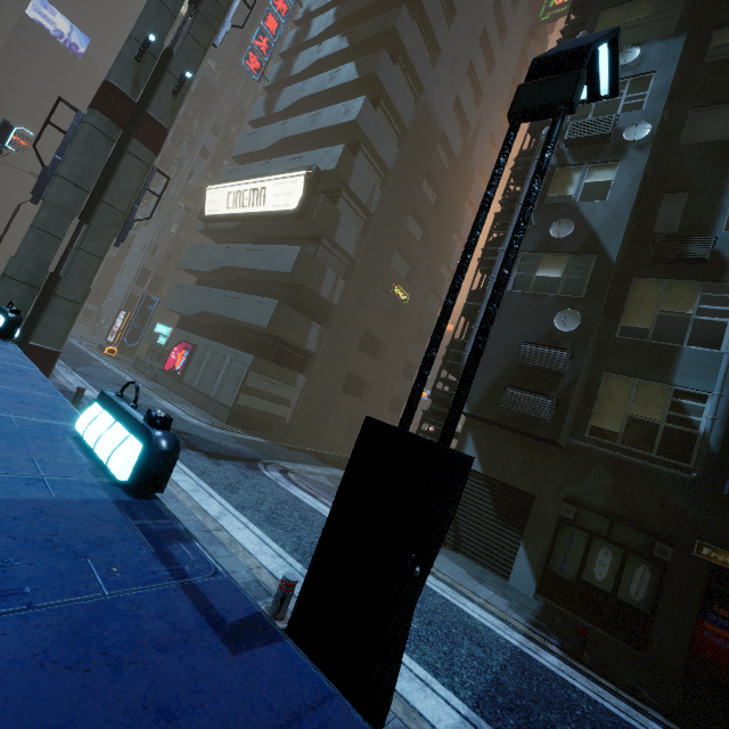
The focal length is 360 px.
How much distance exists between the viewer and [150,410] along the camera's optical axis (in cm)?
262

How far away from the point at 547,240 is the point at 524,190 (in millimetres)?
1709

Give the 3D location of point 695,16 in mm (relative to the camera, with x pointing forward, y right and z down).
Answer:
(11023, 10007, -10524)

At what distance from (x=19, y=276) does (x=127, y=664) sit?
14873 mm

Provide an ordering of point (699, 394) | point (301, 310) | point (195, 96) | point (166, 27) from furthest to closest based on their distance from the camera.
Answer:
point (195, 96)
point (301, 310)
point (166, 27)
point (699, 394)

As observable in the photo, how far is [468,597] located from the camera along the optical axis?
824 cm

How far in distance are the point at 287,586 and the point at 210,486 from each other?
4.76m

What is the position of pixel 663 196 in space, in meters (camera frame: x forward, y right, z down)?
(10.96, 8.99, -5.05)

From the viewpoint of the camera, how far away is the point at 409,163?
76.7 ft

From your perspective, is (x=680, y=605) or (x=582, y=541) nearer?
(x=680, y=605)

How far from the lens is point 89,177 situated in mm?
12234

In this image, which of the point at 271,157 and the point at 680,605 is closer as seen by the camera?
the point at 680,605

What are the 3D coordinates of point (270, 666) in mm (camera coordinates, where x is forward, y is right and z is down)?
(1431, -369, 1187)

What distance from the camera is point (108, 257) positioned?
43.7 metres

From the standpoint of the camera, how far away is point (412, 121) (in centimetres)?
2273

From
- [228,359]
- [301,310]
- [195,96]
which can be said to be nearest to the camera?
[228,359]

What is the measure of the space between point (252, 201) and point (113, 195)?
390 inches

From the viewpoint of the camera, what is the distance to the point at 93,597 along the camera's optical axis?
1435 mm

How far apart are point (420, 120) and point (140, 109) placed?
55.5ft

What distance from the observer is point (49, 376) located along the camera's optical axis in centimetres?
1274

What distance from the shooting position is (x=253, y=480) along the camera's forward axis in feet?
34.8

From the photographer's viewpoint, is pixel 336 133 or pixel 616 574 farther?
pixel 336 133

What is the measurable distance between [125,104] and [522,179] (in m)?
14.6
